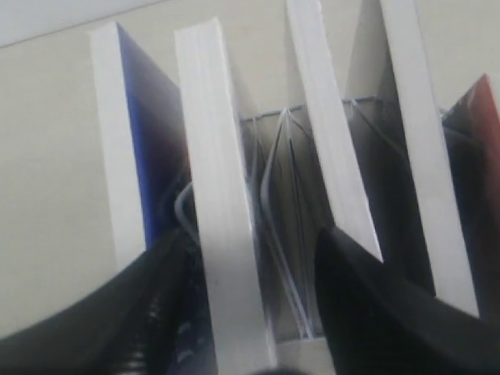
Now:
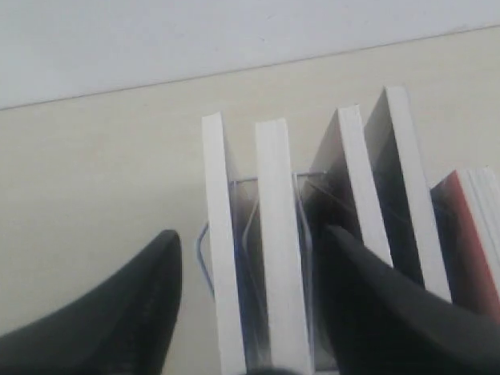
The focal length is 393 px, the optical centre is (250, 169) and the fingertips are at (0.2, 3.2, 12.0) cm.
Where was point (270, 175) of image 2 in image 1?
[200, 111]
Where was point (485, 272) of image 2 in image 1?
out of view
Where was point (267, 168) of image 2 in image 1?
[193, 99]
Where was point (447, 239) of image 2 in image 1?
[468, 180]
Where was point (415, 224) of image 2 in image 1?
[415, 169]
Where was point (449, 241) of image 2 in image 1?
[472, 184]
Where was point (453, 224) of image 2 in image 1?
[480, 158]
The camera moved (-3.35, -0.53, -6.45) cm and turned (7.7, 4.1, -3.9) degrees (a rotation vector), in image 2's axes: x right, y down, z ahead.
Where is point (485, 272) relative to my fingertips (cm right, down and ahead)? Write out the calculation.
Match in image 1: out of view, so can't triangulate
Estimated depth ≈ 17.7 cm
Right of the camera ≈ 10.4 cm
Down from the camera ≈ 4.5 cm
Offset = (right, down, depth) − fingertips = (10.4, 4.5, 17.7) − (0.2, 3.2, 12.0) = (10.2, 1.3, 5.7) cm
If I closed now, would that point be between the fingertips? no
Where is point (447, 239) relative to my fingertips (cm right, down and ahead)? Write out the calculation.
Match in image 1: (468, 180)
Lens distortion: too large to triangulate
Estimated depth ≈ 20.6 cm
Right of the camera = (x − centre x) × depth ÷ focal length = (447 − 250) × 20.6 ÷ 393 = 10.3 cm
Down from the camera = (y − centre y) × depth ÷ focal length = (239 − 169) × 20.6 ÷ 393 = 3.7 cm
Offset = (right, down, depth) − fingertips = (10.3, 3.7, 20.6) − (0.2, 3.2, 12.0) = (10.1, 0.5, 8.6) cm
If I closed now, would that point be between the fingertips? no
